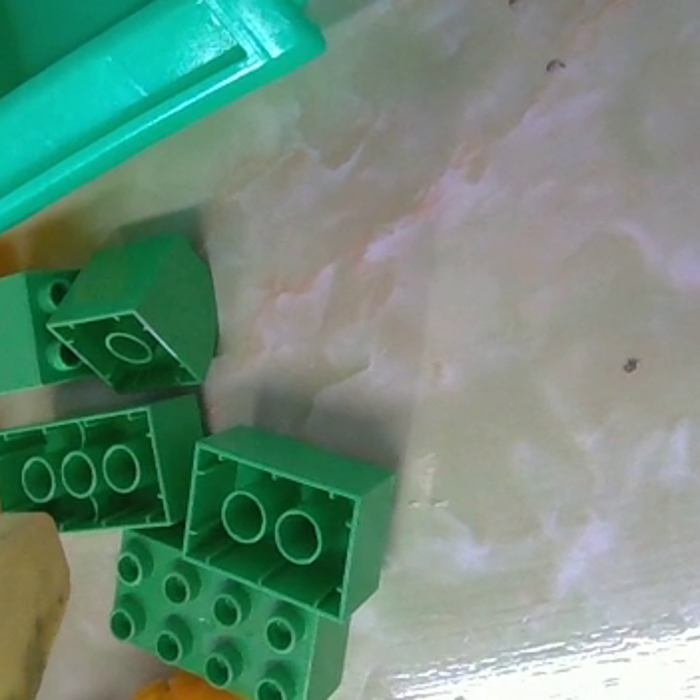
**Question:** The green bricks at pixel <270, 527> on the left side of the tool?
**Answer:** Yes.

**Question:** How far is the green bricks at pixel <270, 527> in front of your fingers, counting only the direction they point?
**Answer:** 0.08 metres ahead.

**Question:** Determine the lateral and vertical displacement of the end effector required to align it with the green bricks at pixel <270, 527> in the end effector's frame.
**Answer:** The gripper should go 0.04 metres left and 0.07 metres down.

